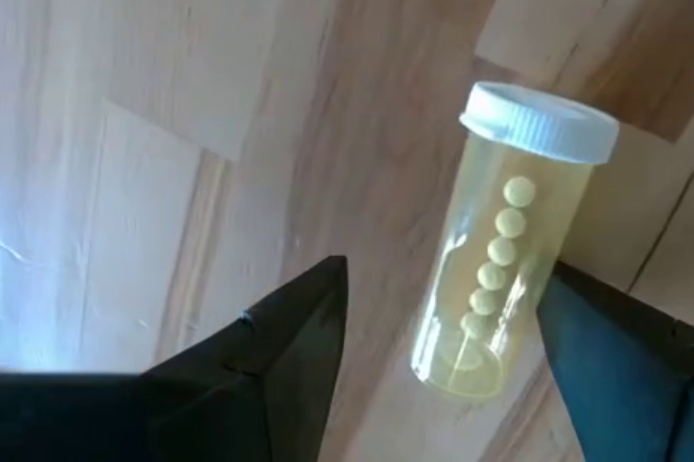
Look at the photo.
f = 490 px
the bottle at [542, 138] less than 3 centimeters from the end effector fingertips no
